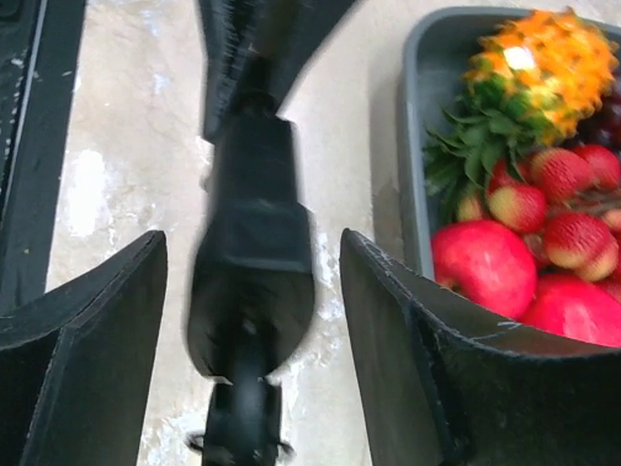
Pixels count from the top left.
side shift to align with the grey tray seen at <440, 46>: right by 6.5in
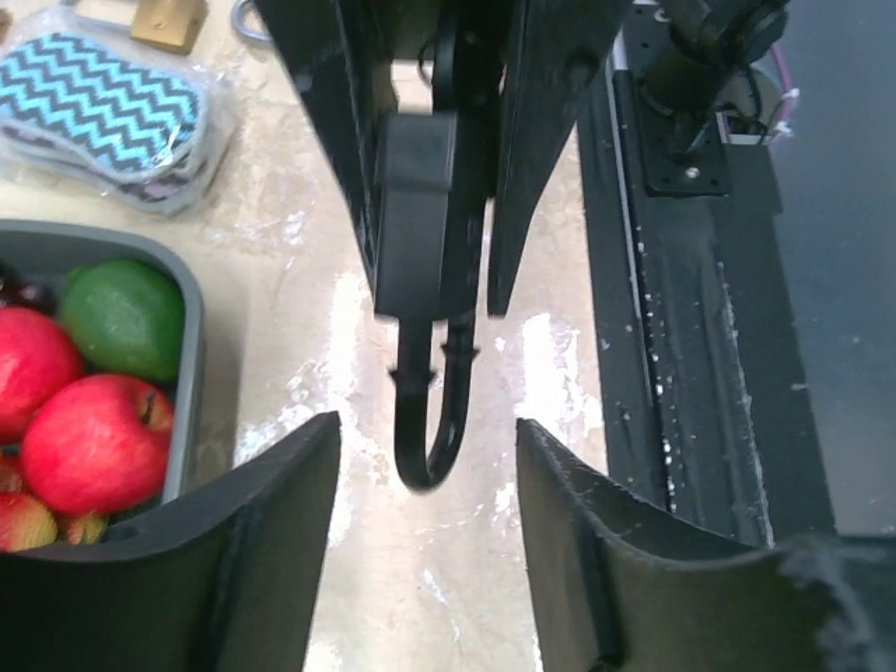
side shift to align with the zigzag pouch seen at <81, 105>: left by 9.6in
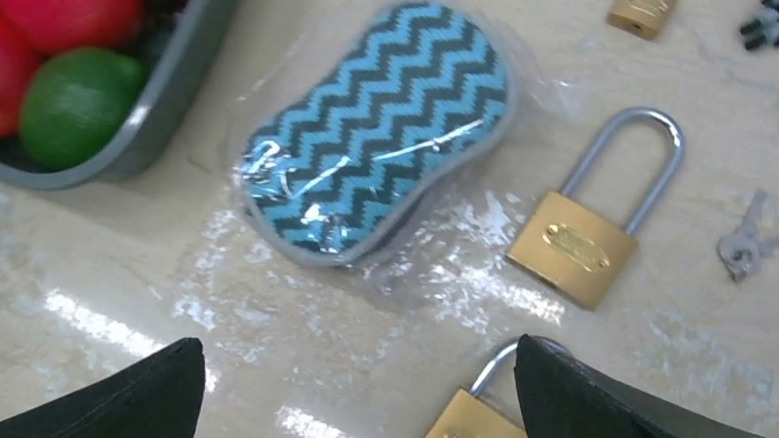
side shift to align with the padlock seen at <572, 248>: right by 4.5in
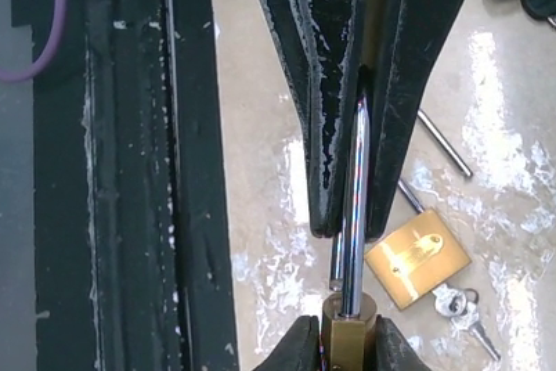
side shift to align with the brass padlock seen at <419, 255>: right by 1.7in
